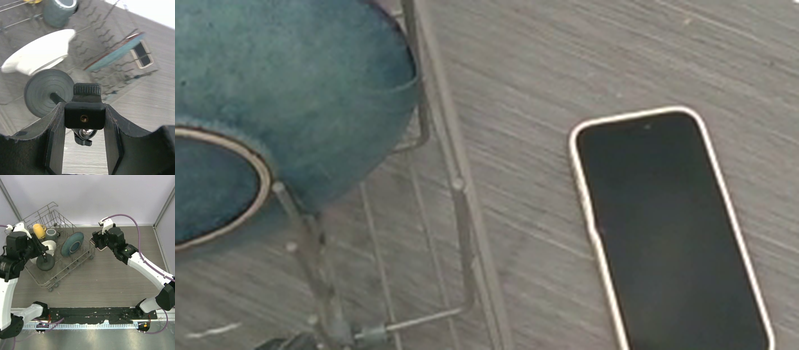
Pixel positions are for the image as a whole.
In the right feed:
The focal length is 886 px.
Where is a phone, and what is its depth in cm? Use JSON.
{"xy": [671, 249], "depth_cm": 45.6}
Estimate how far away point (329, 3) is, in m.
0.269
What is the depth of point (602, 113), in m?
0.490
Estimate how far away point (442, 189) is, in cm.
46.6
